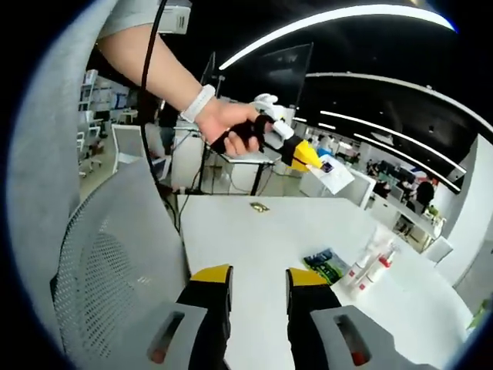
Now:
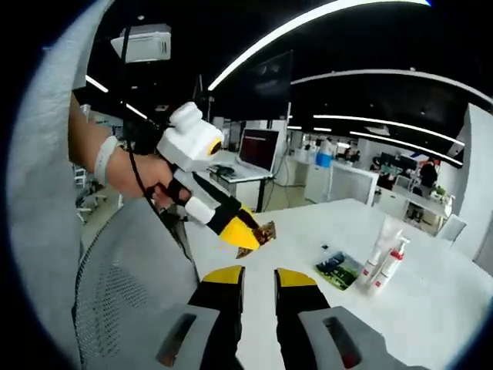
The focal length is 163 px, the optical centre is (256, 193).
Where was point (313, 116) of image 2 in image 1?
[321, 111]
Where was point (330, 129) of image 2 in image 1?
[335, 128]
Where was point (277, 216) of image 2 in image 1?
[272, 203]
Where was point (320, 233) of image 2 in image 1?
[311, 227]
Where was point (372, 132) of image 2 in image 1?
[376, 139]
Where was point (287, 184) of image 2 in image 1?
[284, 173]
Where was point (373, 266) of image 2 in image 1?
[361, 268]
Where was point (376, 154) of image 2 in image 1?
[376, 161]
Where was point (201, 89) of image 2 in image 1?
[213, 66]
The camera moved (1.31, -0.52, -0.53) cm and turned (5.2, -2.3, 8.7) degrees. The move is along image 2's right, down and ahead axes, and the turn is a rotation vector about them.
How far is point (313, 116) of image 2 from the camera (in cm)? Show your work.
In image 1: (321, 111)
Lens distortion: too large to triangulate
Depth ≈ 489.4 cm
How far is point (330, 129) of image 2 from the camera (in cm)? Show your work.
In image 1: (335, 128)
Lens distortion: too large to triangulate
Depth ≈ 510.2 cm
